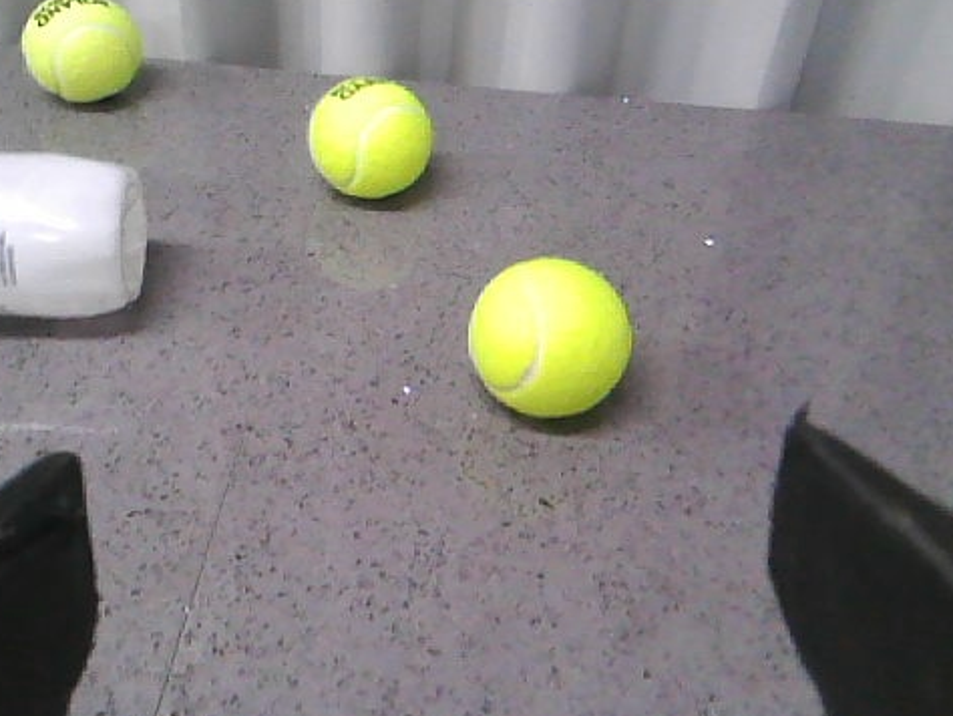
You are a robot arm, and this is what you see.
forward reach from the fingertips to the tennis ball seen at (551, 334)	10 inches
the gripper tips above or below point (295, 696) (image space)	above
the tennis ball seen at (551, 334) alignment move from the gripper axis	right by 2 inches / down by 4 inches
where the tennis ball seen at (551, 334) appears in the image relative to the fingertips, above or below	above
